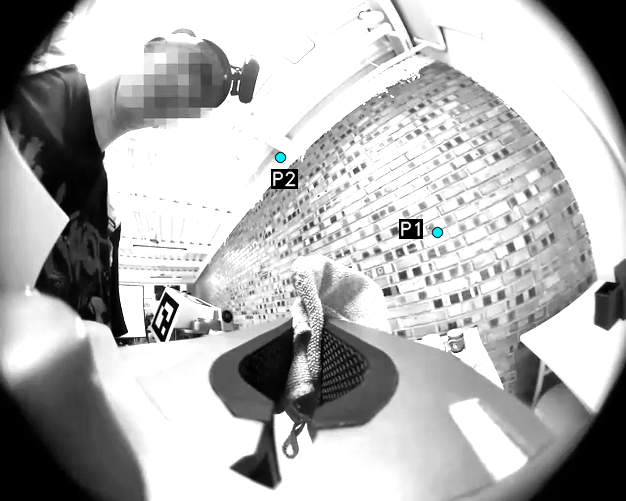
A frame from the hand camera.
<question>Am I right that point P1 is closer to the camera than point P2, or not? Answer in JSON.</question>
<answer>{"answer": true}</answer>
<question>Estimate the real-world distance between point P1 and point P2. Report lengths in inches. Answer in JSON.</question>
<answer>{"answer_in": 56.6}</answer>
